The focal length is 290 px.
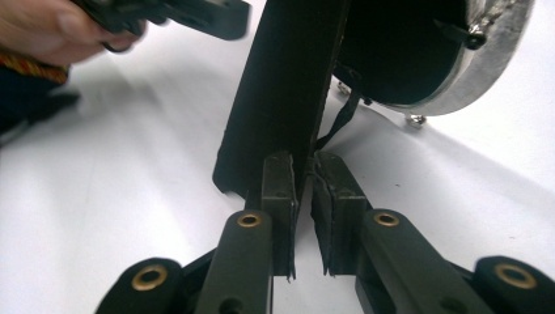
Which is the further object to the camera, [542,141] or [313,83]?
[542,141]

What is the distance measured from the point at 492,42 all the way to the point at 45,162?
28.9 cm

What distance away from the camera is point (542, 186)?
0.481 ft

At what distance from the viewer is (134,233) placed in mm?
170

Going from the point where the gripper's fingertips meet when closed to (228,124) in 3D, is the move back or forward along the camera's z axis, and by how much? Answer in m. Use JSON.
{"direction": "forward", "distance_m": 0.028}

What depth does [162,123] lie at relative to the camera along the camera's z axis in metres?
0.23

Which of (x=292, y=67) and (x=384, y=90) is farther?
(x=384, y=90)

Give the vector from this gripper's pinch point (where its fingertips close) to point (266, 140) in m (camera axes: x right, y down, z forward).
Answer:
(-0.013, -0.013, 0.004)

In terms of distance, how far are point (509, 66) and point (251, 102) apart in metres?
0.20

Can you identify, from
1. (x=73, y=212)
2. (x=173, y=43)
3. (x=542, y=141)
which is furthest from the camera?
(x=173, y=43)

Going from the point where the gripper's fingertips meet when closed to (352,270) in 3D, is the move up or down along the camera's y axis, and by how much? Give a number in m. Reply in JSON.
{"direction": "down", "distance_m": 0.024}

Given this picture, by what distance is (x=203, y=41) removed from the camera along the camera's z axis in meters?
0.30

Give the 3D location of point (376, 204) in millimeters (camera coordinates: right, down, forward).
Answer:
(54, 26, 156)

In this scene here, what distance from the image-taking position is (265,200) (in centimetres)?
7.4

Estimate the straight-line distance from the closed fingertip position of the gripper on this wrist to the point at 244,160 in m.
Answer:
0.04

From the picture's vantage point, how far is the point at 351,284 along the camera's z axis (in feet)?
0.44

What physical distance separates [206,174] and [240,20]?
97 mm

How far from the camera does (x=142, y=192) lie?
188 mm

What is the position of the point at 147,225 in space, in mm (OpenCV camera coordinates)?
(-79, 42, 172)

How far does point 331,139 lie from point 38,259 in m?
0.20

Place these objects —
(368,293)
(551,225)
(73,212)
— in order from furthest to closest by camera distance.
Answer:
(73,212)
(551,225)
(368,293)

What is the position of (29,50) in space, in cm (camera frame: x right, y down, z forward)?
(-17.4, -7.5, 19.9)

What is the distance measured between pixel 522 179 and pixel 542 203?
1.4 centimetres

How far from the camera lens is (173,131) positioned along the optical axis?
223mm

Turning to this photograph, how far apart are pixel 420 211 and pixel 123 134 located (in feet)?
0.73

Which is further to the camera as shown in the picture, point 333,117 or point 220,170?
point 333,117

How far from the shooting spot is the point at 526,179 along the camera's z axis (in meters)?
0.15
